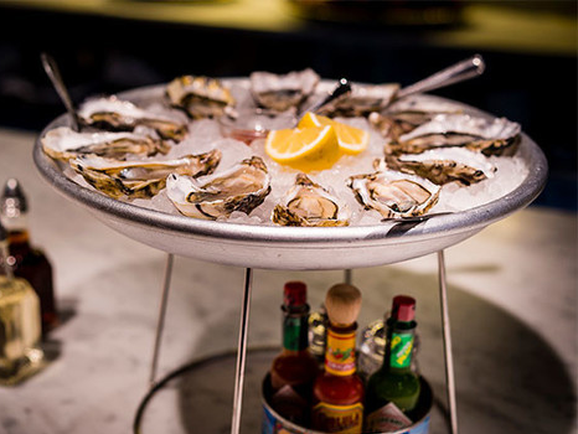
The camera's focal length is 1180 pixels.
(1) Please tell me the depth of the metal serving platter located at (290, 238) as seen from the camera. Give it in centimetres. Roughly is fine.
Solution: I'd say 78 cm.
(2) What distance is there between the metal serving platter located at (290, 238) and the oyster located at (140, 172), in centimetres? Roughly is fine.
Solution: It's about 15 cm.
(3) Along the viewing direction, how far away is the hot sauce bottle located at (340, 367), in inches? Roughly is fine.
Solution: 36 in or so.
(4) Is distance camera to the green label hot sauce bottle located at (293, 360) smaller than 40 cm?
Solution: No
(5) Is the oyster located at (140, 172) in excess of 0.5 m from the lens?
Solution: Yes
